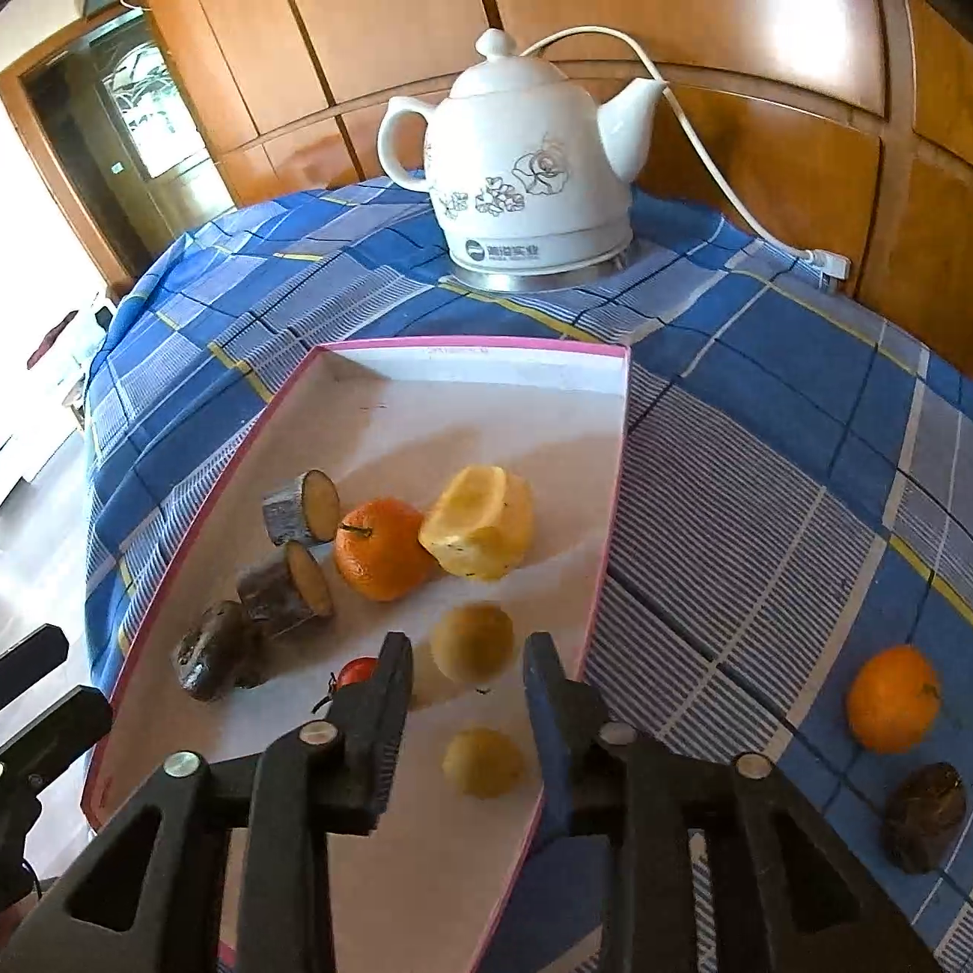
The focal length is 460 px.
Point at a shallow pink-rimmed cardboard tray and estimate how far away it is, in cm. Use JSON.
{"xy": [477, 352], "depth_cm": 23.1}
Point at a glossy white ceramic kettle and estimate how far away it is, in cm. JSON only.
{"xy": [522, 165], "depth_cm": 22.0}
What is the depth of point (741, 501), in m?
0.179
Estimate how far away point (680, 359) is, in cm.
22.7
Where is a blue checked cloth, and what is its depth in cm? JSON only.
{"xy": [814, 465], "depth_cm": 17.8}
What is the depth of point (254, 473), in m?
0.235
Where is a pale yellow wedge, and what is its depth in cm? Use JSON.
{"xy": [481, 532], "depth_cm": 15.4}
